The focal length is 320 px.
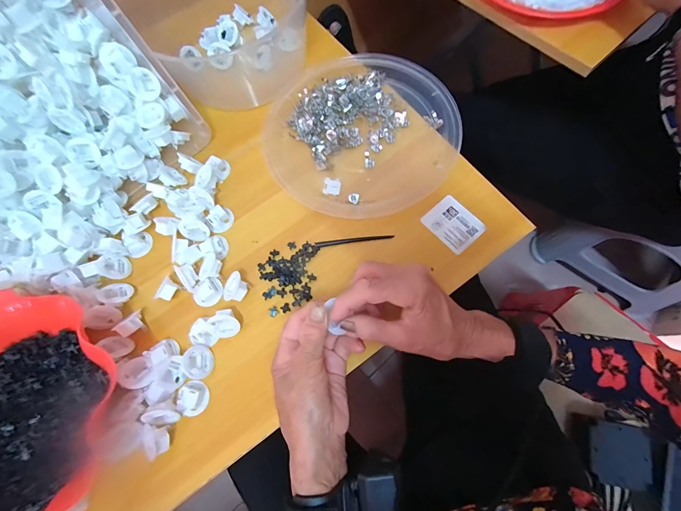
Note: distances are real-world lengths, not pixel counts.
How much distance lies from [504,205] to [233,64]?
0.396 m

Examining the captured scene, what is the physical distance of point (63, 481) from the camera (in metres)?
0.294

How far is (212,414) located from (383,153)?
34.2cm

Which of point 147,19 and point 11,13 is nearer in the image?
point 11,13

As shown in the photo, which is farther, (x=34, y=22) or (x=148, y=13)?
(x=148, y=13)

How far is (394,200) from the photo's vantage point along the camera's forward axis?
0.370m

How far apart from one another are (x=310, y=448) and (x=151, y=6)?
0.531m

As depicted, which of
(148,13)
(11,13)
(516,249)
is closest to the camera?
(11,13)

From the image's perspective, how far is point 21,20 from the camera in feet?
1.022

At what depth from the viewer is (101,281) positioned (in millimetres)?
361

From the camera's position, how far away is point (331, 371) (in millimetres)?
297

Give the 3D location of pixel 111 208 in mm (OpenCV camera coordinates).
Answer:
(-252, -52, 362)

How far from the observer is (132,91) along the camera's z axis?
35.8cm

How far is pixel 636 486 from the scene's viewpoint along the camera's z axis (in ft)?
1.267

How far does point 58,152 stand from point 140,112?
0.092 meters

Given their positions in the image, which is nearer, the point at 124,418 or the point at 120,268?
the point at 124,418

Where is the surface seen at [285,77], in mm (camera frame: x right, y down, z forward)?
(-75, -247, 449)

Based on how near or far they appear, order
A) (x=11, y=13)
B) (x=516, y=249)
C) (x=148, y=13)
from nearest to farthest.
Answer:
1. (x=11, y=13)
2. (x=148, y=13)
3. (x=516, y=249)

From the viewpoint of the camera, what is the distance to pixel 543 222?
75.2 cm

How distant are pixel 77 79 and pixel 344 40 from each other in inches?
22.69

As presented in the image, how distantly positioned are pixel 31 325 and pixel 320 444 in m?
0.308

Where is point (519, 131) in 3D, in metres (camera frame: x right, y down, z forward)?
(0.313, -0.216, 0.549)

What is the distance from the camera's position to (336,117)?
40.4cm
